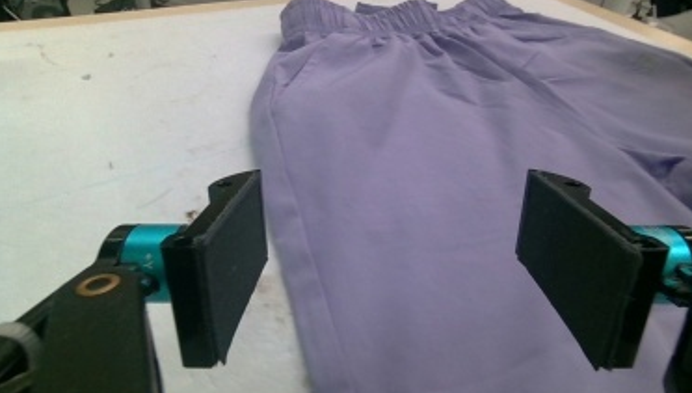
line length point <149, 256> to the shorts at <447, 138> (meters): 0.203
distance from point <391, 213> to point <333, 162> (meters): 0.046
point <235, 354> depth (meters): 0.142
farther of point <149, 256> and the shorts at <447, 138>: shorts at <447, 138>
